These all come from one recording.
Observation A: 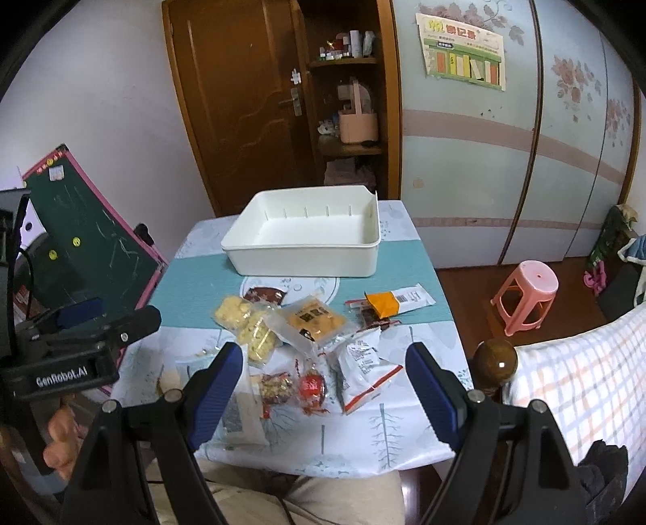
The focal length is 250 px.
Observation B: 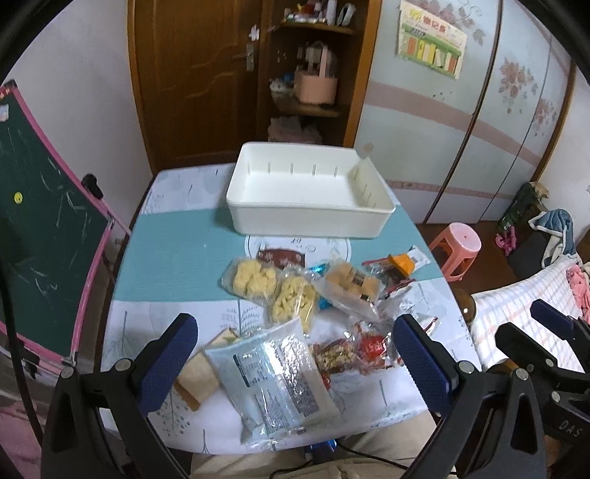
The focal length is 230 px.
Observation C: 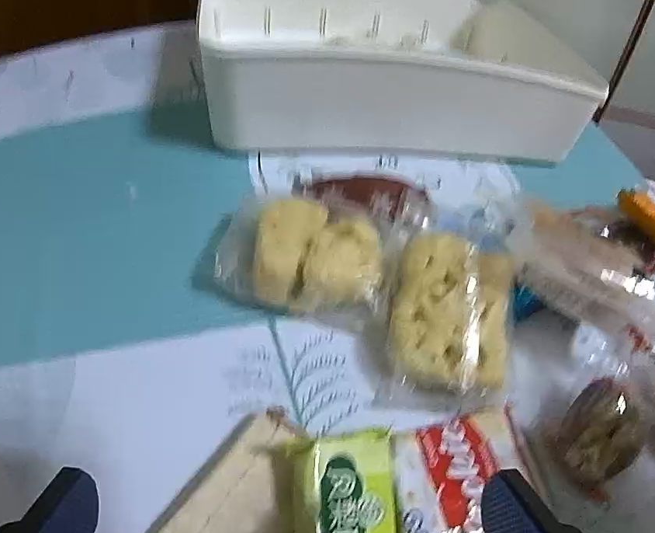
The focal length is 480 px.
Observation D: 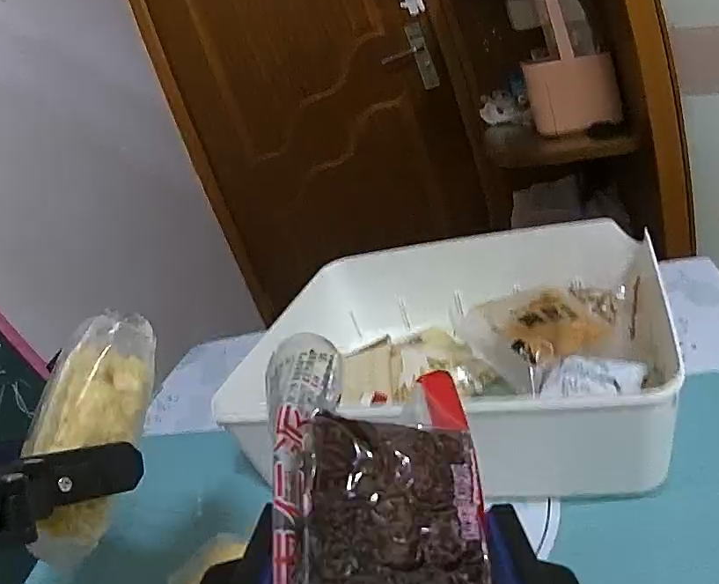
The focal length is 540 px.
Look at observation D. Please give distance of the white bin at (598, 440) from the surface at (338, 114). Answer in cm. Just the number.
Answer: 143.2
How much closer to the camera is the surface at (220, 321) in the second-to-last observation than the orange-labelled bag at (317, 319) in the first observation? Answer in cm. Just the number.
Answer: 11.5
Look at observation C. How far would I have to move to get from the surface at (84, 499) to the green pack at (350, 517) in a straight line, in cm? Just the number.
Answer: 10.3
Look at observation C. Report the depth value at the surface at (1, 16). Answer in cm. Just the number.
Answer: 109.6
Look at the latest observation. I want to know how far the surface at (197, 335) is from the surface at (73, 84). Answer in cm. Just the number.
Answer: 83.6
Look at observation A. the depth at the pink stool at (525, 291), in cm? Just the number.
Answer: 85.6
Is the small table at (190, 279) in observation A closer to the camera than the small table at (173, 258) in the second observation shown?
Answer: No
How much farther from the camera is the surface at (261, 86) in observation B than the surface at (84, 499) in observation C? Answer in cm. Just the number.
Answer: 117.2
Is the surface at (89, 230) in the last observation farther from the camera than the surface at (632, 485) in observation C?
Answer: Yes
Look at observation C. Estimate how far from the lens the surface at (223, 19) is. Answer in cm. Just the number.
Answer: 44.8
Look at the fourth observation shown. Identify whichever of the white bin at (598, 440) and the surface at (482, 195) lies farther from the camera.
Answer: surface at (482, 195)
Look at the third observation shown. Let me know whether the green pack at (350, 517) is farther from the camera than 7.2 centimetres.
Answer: Yes
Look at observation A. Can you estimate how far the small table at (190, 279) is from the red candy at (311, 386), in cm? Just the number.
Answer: 41.8
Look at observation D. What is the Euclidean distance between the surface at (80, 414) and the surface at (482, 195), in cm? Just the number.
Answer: 149.5
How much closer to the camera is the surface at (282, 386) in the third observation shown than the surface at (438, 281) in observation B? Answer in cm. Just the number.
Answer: 19.5
